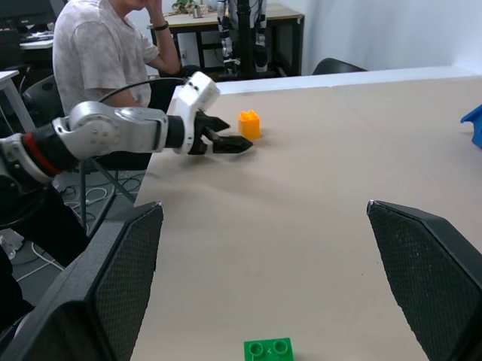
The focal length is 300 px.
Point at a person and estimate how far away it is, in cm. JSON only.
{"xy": [105, 46], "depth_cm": 82.5}
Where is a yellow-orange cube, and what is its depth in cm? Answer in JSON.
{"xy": [250, 123], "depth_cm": 51.5}
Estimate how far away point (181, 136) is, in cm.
43.2
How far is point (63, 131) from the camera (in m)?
0.35
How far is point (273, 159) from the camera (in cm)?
45.7
